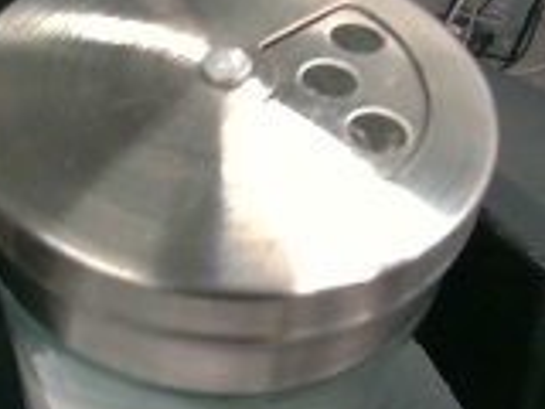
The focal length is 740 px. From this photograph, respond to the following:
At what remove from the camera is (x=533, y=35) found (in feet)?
5.761

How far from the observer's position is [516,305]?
81 mm

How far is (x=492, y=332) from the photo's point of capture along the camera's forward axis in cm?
8.5

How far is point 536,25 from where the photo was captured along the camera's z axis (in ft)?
5.716

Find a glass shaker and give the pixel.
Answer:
(223, 155)

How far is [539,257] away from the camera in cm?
7.9

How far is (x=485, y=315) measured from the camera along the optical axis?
8.6 cm

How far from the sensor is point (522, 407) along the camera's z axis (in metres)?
0.081
